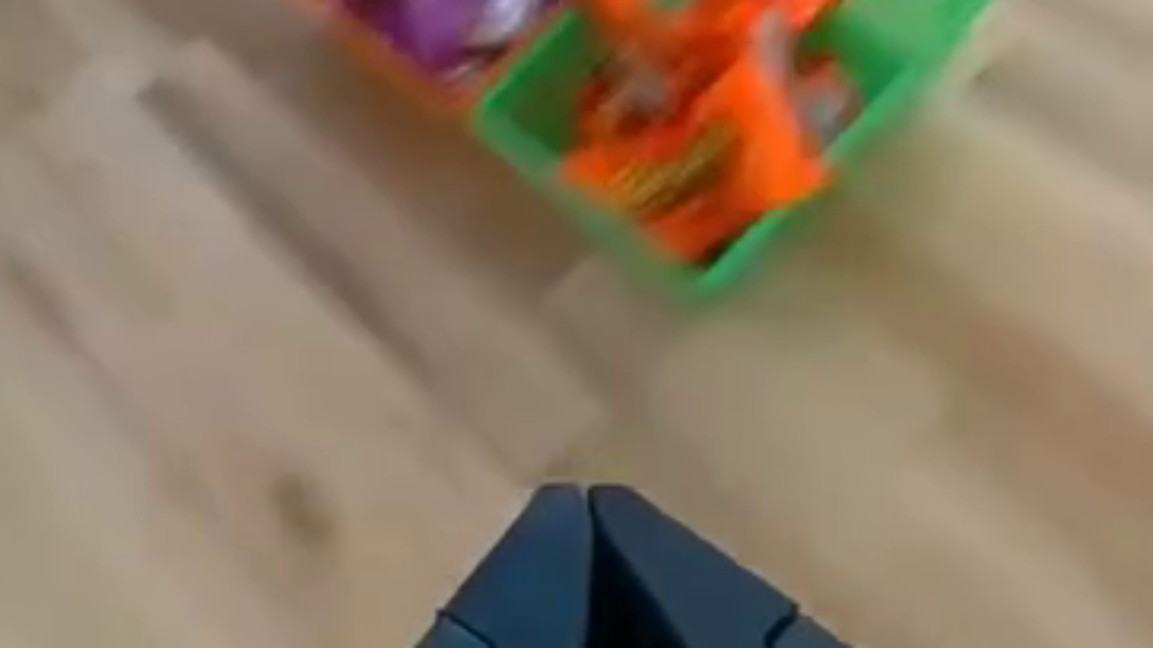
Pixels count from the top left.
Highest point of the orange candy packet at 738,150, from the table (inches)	2.6
